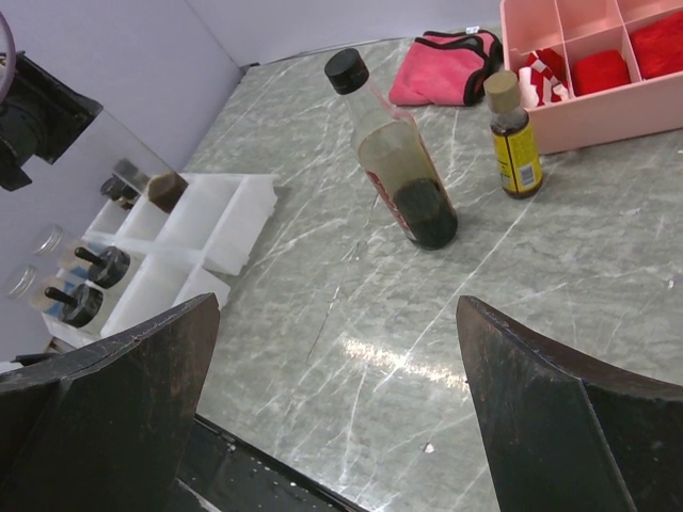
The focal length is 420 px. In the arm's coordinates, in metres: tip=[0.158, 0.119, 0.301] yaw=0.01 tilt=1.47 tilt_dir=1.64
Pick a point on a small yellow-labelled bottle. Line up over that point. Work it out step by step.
Small yellow-labelled bottle: at (510, 123)
Where the gripper would land: (500, 438)
Offset right in the image ≈ 0.078 m
Offset up in the image ≈ 0.259 m
Image right, in the arm's axes = (cos(yaw), sin(yaw)) = (cos(0.01), sin(0.01)) = (1.000, 0.010)
Image up, in the arm's axes = (-sin(yaw), cos(yaw)) = (-0.010, 1.000)
Move = offset right * image right + offset up * image up = 0.078 * (1.000, 0.010) + 0.259 * (-0.010, 1.000) = (0.075, 0.260) m
Target = tip + move = (0.158, 0.119) + (0.075, 0.260) = (0.233, 0.379) m
Length of the move = sqrt(0.075^2 + 0.260^2) = 0.271 m
Lined up to begin with (within 0.02 m)? 0.271 >= 0.02, so no
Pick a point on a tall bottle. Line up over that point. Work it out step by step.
Tall bottle: at (387, 144)
Where the gripper would land: (500, 438)
Offset right in the image ≈ -0.026 m
Offset up in the image ≈ 0.219 m
Image right, in the arm's axes = (cos(yaw), sin(yaw)) = (cos(0.01), sin(0.01)) = (1.000, 0.010)
Image up, in the arm's axes = (-sin(yaw), cos(yaw)) = (-0.010, 1.000)
Move = offset right * image right + offset up * image up = -0.026 * (1.000, 0.010) + 0.219 * (-0.010, 1.000) = (-0.028, 0.219) m
Target = tip + move = (0.158, 0.119) + (-0.028, 0.219) = (0.130, 0.338) m
Length of the move = sqrt((-0.028)^2 + 0.219^2) = 0.221 m
Lined up to begin with (within 0.02 m)? 0.221 >= 0.02, so no
